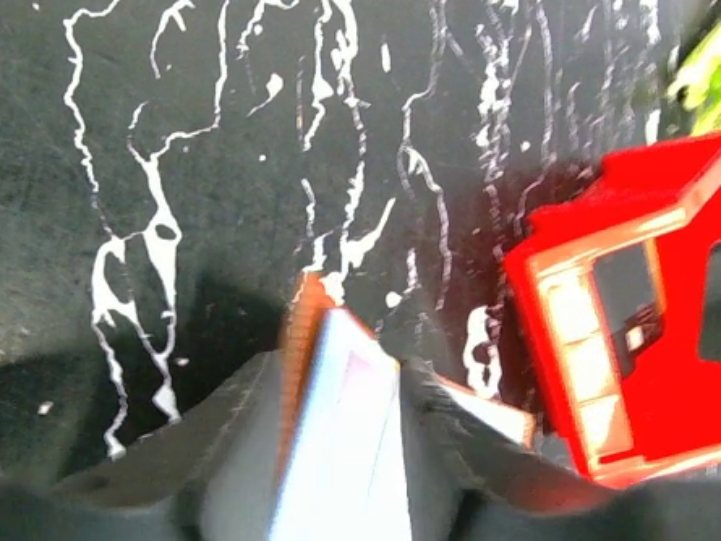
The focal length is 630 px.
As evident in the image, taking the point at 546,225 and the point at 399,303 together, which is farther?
the point at 546,225

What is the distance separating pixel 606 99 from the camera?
0.390m

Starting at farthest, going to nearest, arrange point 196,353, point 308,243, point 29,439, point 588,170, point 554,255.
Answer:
point 588,170, point 554,255, point 308,243, point 196,353, point 29,439

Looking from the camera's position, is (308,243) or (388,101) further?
(388,101)

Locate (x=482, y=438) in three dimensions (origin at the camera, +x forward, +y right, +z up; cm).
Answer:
(9.4, 1.8, -2.5)

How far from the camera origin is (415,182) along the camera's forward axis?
0.259m

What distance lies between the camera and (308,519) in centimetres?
16.7

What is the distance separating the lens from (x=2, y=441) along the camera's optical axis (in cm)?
14.7

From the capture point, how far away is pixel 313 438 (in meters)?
0.165

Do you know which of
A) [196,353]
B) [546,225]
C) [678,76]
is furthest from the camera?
[678,76]

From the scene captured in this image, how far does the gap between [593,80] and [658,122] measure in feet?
0.318

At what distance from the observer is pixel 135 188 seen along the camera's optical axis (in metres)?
0.175

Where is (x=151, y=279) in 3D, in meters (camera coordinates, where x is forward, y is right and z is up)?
(0.177, -0.059, -0.003)

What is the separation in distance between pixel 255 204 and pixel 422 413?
114 mm

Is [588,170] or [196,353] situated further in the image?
[588,170]

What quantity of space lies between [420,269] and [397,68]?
0.267 feet

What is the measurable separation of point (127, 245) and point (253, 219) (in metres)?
0.043

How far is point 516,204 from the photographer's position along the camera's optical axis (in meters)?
0.311

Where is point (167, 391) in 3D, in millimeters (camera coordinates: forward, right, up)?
(177, -55, -34)

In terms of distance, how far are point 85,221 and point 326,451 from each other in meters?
0.089

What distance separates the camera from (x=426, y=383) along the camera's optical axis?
12.3 centimetres

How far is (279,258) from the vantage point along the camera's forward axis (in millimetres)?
208
